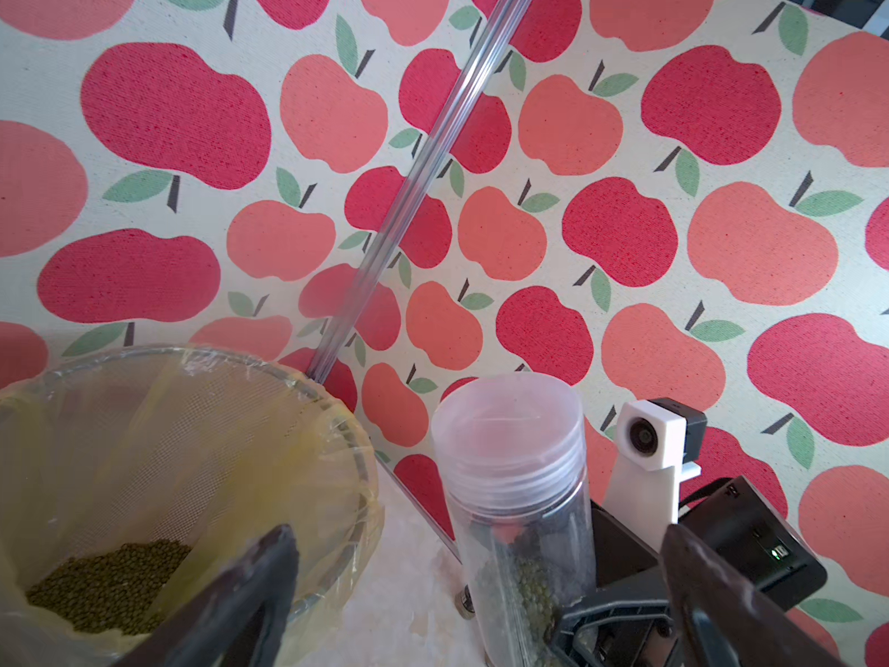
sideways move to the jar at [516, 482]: Right 13 mm
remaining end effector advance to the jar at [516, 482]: 32 mm
